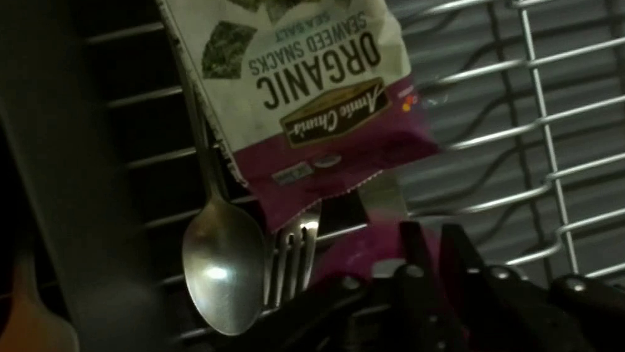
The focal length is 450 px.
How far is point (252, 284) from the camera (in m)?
0.228
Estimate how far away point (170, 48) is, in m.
0.225
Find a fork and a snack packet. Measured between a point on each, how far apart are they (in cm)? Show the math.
Fork: at (293, 256), depth ~ 22.9 cm
Snack packet: at (314, 67), depth ~ 18.4 cm
Gap in the image plane ~ 8.3 cm
Depth gap = 22.9 - 18.4 = 4.5 cm
Distance = sqrt(gap in the image plane**2 + depth gap**2) = sqrt(8.3**2 + 4.5**2) = 9.4 cm
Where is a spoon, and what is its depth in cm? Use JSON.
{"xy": [223, 266], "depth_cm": 22.6}
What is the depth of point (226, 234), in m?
0.227
